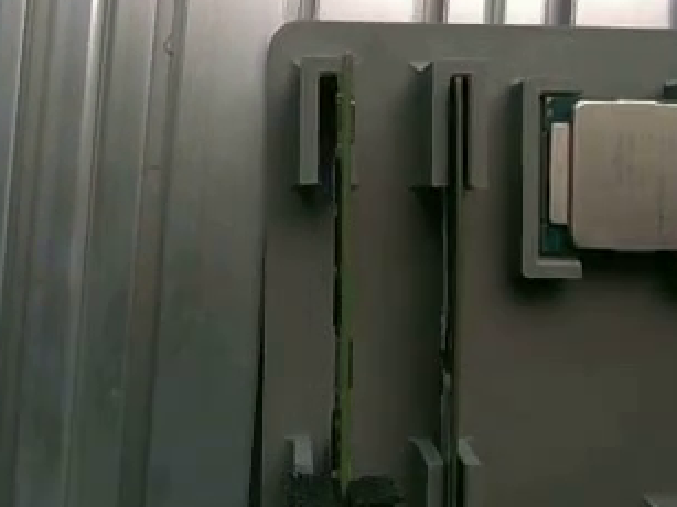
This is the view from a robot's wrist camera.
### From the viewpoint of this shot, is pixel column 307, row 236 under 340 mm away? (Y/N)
Y.

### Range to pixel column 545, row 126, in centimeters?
Approximately 24.7 cm.

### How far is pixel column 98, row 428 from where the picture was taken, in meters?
Looks like 0.264 m.

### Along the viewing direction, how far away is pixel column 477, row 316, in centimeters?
Around 26.0 cm.

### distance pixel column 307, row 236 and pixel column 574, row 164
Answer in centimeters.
~7.9 cm

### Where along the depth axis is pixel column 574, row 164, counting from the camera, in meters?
0.246 m from the camera.

